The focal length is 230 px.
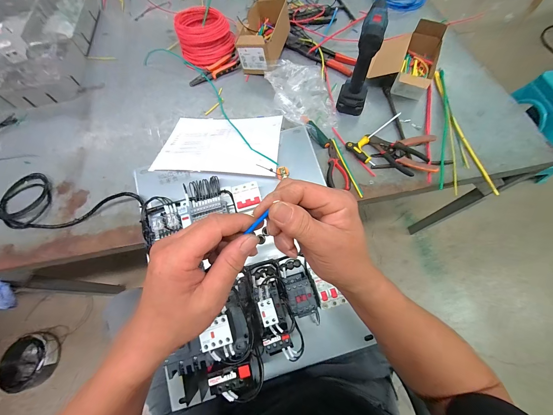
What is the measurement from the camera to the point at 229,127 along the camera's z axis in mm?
615

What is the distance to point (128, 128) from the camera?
2.115 feet

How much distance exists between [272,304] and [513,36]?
2.315 meters

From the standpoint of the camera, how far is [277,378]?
44.1cm

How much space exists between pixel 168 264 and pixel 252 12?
86.7cm

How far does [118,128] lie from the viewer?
0.649 meters

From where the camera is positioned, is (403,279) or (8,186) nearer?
(8,186)

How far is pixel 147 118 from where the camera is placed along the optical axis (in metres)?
0.659

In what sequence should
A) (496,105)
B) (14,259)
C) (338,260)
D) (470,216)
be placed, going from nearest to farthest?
(338,260) < (14,259) < (496,105) < (470,216)

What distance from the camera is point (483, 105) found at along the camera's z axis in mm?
661

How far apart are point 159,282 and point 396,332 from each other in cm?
24.8

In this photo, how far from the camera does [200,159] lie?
22.40 inches

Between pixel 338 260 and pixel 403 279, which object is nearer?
pixel 338 260

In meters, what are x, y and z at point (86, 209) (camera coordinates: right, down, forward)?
(-0.450, 0.005, 0.550)

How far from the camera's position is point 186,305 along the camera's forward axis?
18.3 cm

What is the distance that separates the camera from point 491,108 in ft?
2.131

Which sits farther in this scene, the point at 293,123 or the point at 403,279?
the point at 403,279

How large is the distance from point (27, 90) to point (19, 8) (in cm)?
53.0

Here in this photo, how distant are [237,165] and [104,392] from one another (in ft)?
1.434

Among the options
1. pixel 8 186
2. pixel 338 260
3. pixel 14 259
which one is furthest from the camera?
pixel 8 186

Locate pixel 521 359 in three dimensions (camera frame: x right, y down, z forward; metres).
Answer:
(1.016, 0.628, 0.965)

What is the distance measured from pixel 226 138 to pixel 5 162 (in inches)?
23.00

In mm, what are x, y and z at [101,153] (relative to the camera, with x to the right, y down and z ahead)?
(-458, -141, 609)
